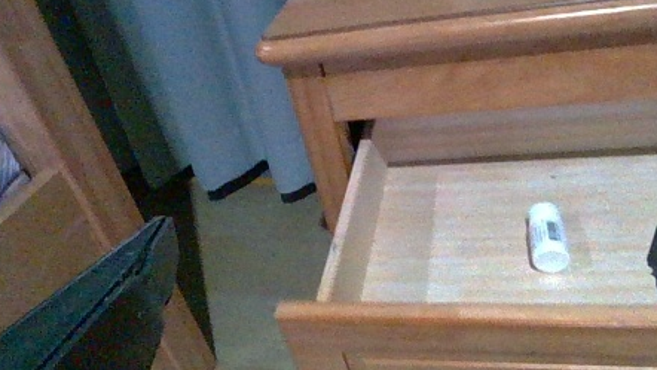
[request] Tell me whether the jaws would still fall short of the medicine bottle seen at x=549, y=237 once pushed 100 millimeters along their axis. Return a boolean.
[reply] True
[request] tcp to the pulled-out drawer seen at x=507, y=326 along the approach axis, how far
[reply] 161 millimeters
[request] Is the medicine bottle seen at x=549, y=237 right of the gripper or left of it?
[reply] Right
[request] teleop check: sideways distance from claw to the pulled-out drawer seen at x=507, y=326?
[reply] Right by 79 millimeters
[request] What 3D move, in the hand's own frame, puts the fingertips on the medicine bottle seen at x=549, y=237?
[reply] Right by 153 millimeters / down by 267 millimeters / forward by 304 millimeters
